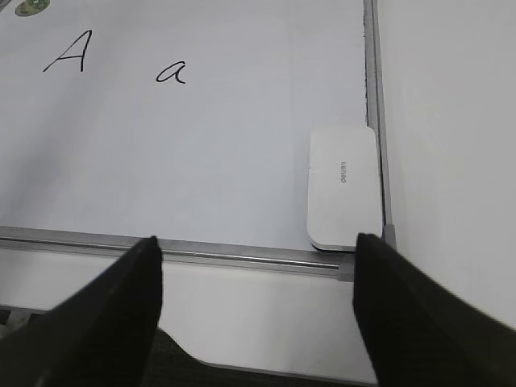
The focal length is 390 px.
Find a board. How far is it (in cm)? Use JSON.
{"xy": [169, 132], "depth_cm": 45.5}
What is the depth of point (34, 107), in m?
0.50
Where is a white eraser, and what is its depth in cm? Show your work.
Pixel: (344, 193)
Edges: (308, 189), (380, 189)
Apparent size = 380 - 308 = 72 px
True size ≈ 6.2 cm
Depth = focal length * true size / apparent size = 390 * 6.2 / 72 = 33.6 cm
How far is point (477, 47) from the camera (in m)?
0.49
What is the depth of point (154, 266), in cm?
11.1
